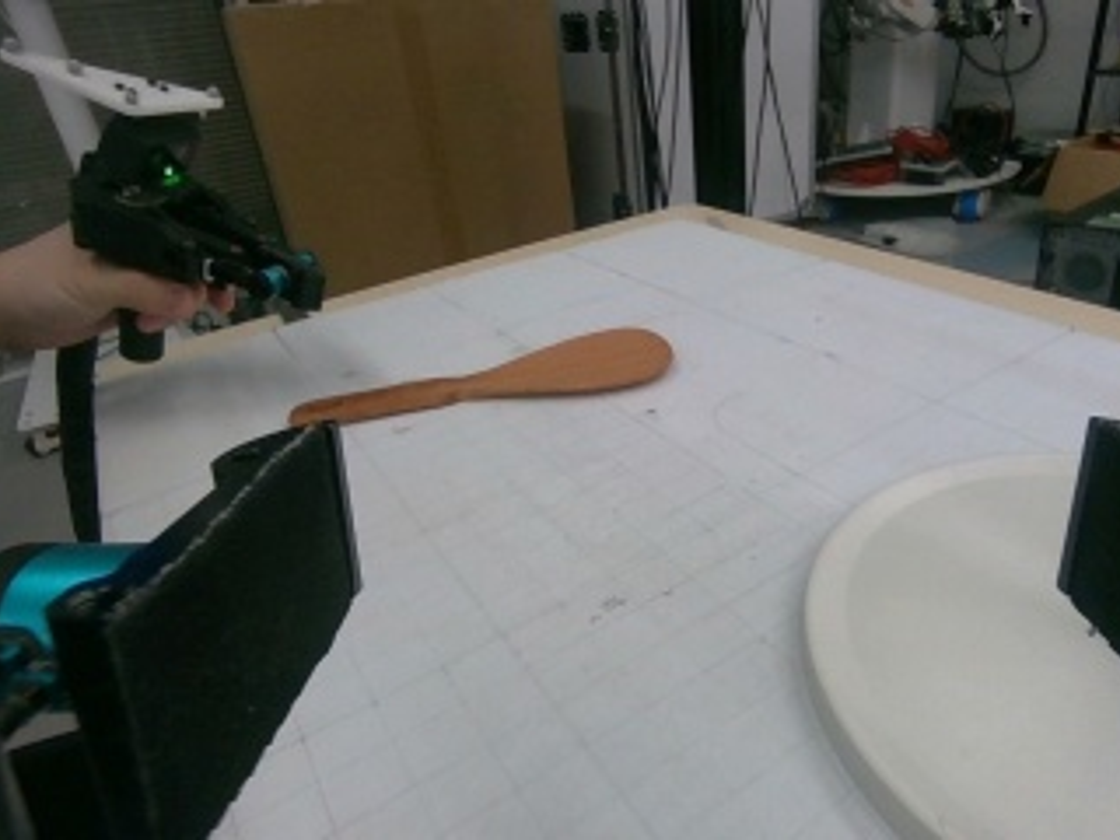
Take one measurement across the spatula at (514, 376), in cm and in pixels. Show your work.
Physical size: about 22.7 cm
Endpoints: (287, 414), (670, 351)
Size in the image = sqrt((670 - 287)^2 + (414 - 351)^2) = 388 px
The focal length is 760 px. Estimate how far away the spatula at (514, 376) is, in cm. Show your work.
Distance from the camera = focal length * physical size / size in the image = 760 * 22.7 / 388 = 44.5 cm
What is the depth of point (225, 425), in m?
0.44
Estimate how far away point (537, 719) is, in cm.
23.8
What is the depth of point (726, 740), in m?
0.23
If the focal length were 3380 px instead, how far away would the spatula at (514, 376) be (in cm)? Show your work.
Distance from the camera = focal length * physical size / size in the image = 3380 * 22.7 / 388 = 197.7 cm
